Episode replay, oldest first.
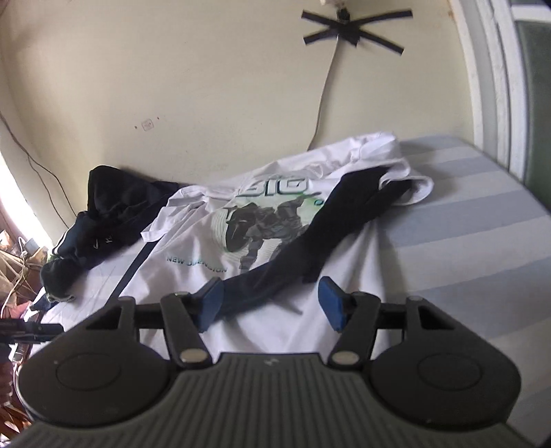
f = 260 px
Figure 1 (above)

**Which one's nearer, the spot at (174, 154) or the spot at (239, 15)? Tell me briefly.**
Closer: the spot at (239, 15)

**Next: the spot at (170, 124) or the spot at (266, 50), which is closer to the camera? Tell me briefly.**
Pretty sure it's the spot at (266, 50).

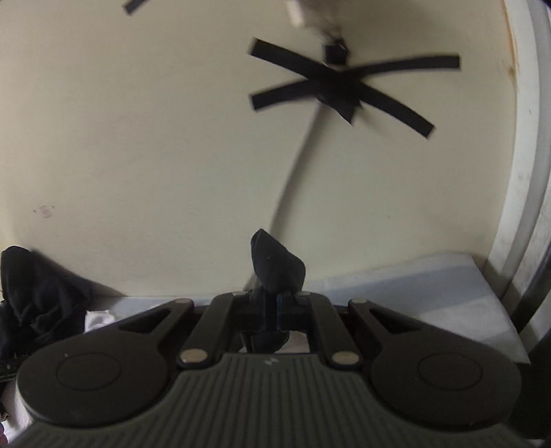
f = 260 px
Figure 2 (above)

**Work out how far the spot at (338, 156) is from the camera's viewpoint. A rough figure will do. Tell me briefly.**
It's 0.23 m away.

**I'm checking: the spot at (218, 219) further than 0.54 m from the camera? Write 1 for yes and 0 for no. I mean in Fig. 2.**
0

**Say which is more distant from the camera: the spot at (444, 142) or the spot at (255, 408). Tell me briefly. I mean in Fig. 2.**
The spot at (444, 142) is further away.

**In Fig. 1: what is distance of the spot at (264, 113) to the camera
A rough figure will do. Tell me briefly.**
0.39 m.

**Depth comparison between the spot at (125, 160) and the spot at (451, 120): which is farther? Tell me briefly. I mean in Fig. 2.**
That's the spot at (125, 160).

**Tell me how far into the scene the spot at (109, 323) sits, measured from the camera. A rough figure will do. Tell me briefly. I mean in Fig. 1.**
The depth is 0.07 m.

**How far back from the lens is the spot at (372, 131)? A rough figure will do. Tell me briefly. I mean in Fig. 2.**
Its depth is about 0.21 m.

